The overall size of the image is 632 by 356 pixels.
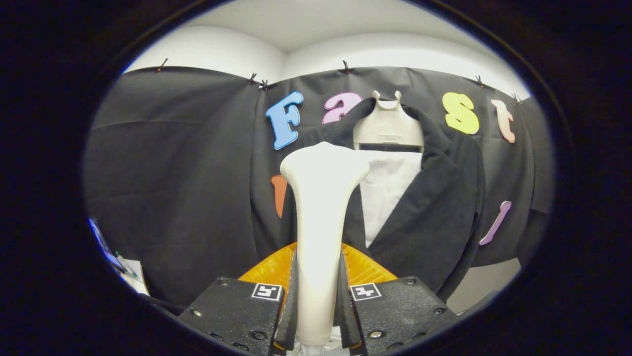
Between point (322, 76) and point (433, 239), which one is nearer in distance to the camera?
point (433, 239)

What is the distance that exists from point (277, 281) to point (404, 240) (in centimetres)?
22.1

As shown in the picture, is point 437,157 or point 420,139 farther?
point 420,139

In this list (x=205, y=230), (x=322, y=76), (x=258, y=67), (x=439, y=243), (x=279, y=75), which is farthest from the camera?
(x=279, y=75)

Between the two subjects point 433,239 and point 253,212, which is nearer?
point 433,239

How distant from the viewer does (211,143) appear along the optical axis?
0.624 metres

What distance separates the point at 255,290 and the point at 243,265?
93.3 cm

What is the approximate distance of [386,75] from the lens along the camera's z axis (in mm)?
595

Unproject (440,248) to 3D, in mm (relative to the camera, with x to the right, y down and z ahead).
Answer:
(208, 137, 189)

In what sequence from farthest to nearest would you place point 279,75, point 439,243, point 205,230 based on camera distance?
point 279,75, point 205,230, point 439,243

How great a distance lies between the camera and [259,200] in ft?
2.622

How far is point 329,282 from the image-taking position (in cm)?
9.2

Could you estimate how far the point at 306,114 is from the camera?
2.587 ft

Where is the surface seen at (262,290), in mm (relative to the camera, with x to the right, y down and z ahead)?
(-30, 65, 58)

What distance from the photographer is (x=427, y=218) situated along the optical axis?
0.203 meters

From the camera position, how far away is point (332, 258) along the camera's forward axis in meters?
0.106

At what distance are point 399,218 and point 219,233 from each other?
0.792 m

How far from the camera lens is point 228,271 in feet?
2.097

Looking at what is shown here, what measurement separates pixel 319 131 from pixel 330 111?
1.655 feet

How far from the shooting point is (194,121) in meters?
0.529

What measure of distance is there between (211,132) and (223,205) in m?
0.424

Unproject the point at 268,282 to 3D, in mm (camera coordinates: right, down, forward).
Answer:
(-31, 71, 73)
